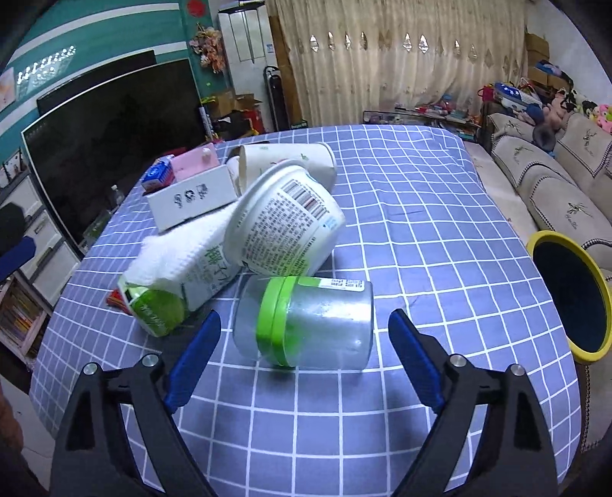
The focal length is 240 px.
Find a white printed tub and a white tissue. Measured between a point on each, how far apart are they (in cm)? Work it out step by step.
White printed tub: at (283, 226), depth ≈ 13.2 cm
White tissue: at (180, 245), depth ≈ 14.6 cm
Gap across the image ≈ 7.4 cm
Depth gap = 14.6 - 13.2 = 1.4 cm
Distance = √(gap across the image² + depth gap²) = √(7.4² + 1.4²) = 7.5 cm
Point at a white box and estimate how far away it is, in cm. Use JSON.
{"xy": [191, 203], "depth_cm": 16.3}
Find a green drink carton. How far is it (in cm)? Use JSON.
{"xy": [172, 291], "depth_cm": 14.0}
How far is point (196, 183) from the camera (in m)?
0.162
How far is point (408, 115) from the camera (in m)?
1.967
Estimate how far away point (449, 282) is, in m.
0.157
